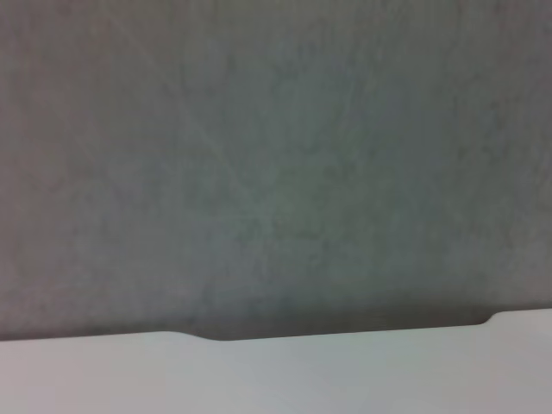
**distance camera point x=97, y=166
A: 200mm
B: 439mm
C: 296mm**
B

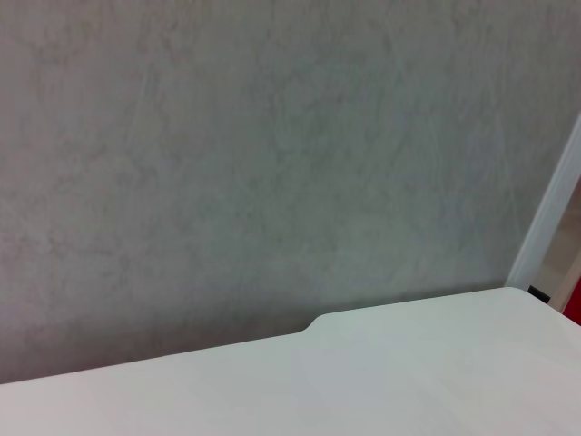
**distance camera point x=109, y=206
A: 266mm
B: 443mm
C: 1231mm
D: 739mm**
B

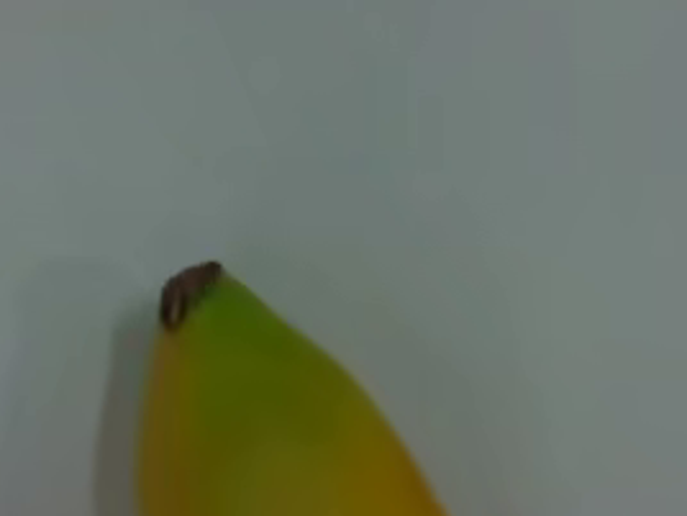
**distance camera point x=101, y=476
A: 193mm
B: 1023mm
C: 587mm
D: 337mm**
A

